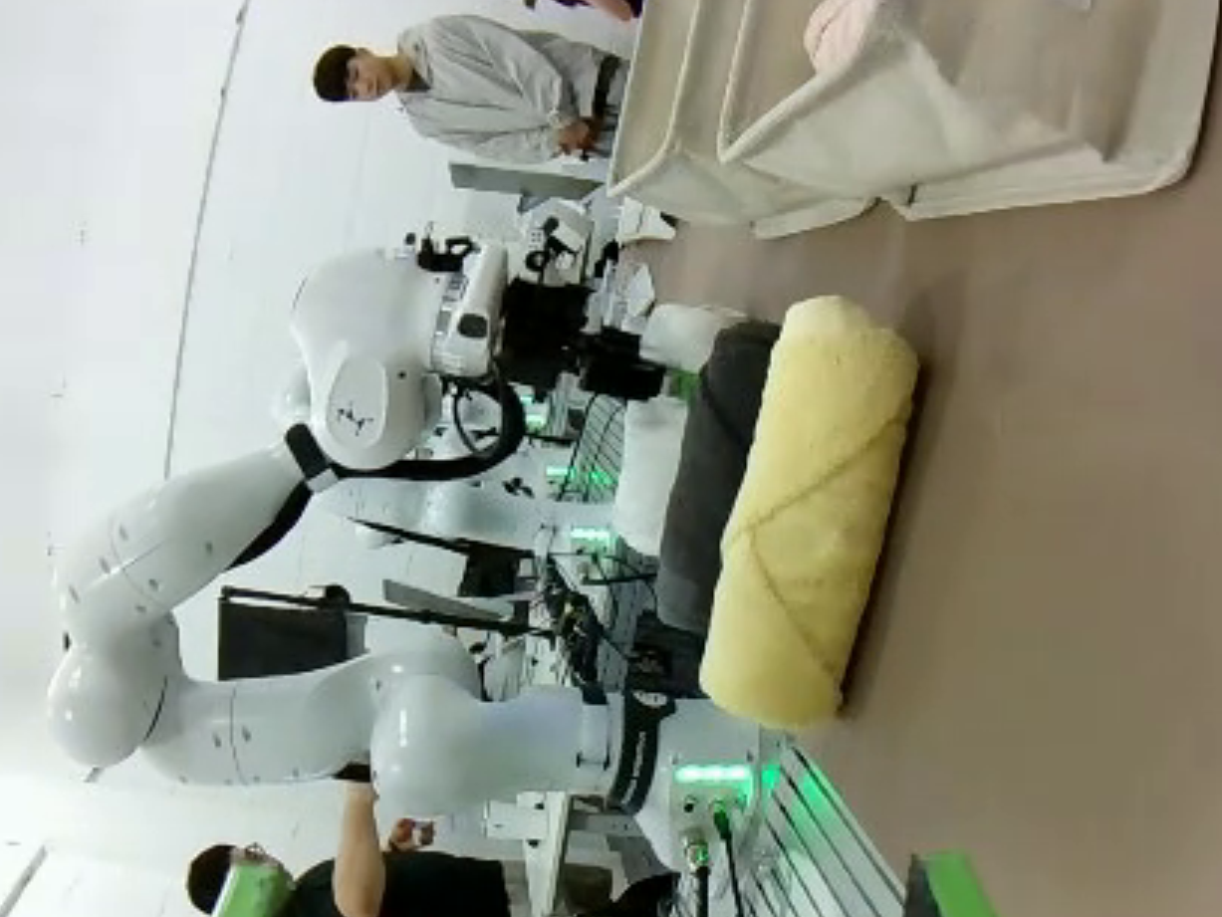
How wide is the yellow towel located at (814, 503) where the fingers would close on it in cm? A rough figure will do. -> 8 cm
How long is the yellow towel located at (814, 503), as best you can tell in cm? A rough figure will do. -> 23 cm
How far off is the yellow towel located at (814, 503) from whoever took this picture in cm? A rough figure will do. -> 54 cm
